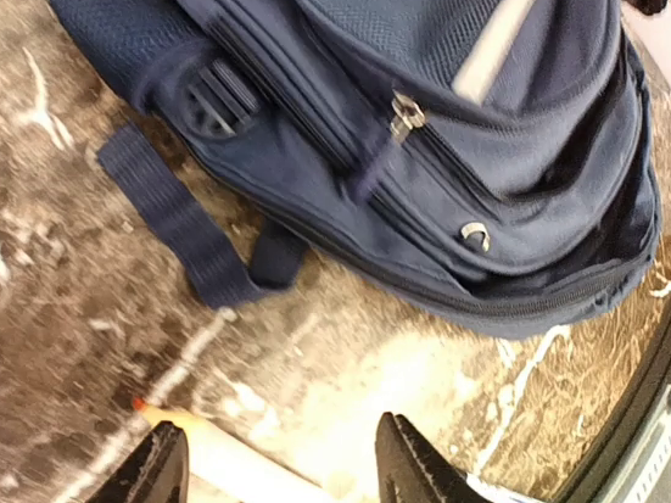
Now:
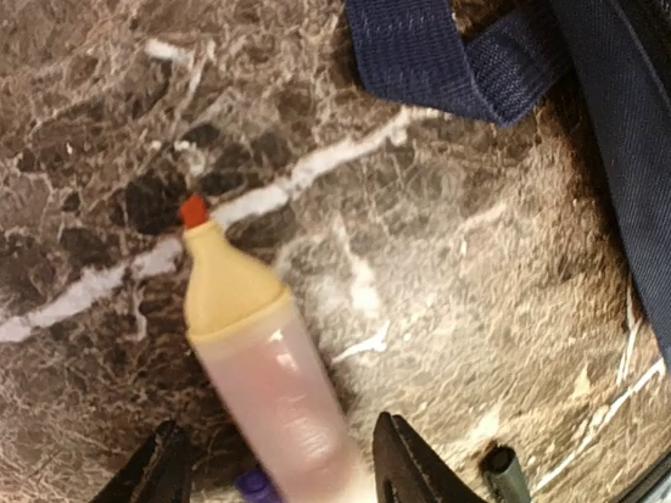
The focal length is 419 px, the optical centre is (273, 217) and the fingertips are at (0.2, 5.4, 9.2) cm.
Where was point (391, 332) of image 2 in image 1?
[278, 412]
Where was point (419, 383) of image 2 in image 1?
[313, 433]
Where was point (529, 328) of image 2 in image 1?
[377, 372]
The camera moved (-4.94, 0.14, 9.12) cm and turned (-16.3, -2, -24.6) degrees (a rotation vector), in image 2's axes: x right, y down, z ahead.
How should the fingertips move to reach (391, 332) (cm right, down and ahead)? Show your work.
Same point in image 1: (278, 412)
Lens distortion: too large to triangulate
Depth ≈ 10.4 cm
Right of the camera ≈ 3.1 cm
Down from the camera ≈ 3.0 cm
Offset = (right, down, depth) − fingertips = (3.1, 3.0, 10.4) − (0.2, 5.4, 9.2) = (2.9, -2.4, 1.2) cm
Between the fingers? no
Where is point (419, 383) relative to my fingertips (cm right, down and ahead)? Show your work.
Same point in image 1: (313, 433)
Lens distortion: too large to triangulate
Depth ≈ 10.8 cm
Right of the camera ≈ 4.2 cm
Down from the camera ≈ 4.7 cm
Offset = (right, down, depth) − fingertips = (4.2, 4.7, 10.8) − (0.2, 5.4, 9.2) = (4.0, -0.7, 1.6) cm
Between the fingers? no
